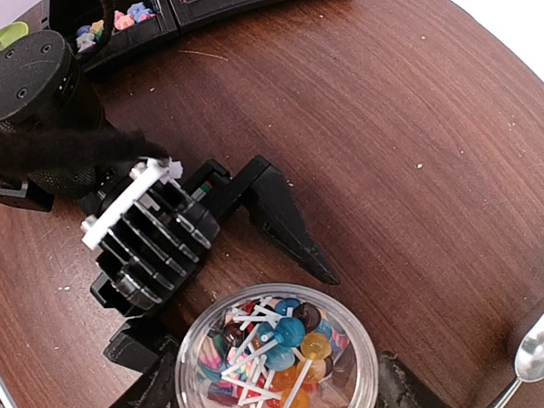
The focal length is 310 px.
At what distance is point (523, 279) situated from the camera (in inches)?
8.25

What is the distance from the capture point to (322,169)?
239 millimetres

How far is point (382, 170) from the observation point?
0.240m

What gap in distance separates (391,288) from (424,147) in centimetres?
12.7

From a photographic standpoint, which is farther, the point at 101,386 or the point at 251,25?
the point at 251,25

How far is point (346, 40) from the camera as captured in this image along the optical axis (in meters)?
0.289

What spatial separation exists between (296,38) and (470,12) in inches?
11.64

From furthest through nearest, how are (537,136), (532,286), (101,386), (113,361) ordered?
(537,136)
(532,286)
(101,386)
(113,361)

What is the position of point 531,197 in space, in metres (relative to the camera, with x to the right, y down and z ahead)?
(0.262, -0.007, 0.235)

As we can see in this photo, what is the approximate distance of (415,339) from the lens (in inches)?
7.76

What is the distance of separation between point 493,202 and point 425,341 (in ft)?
0.463

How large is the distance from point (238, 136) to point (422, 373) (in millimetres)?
237

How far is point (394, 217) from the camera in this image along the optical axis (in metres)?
0.227

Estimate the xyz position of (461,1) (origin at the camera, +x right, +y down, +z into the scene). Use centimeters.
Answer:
(28.5, -30.6, 33.5)

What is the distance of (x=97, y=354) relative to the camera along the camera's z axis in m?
0.190

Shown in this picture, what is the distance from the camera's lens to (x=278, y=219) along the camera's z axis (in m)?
0.166

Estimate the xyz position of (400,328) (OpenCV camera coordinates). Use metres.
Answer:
(0.094, 0.091, 0.200)

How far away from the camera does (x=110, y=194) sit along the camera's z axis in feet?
0.529

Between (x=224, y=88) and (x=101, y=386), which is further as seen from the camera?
(x=224, y=88)

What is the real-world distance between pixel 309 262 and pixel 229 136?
127mm

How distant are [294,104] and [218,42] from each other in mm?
112

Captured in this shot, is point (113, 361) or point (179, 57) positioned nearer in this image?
point (113, 361)

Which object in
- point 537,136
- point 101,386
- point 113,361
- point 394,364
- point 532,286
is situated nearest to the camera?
point 394,364
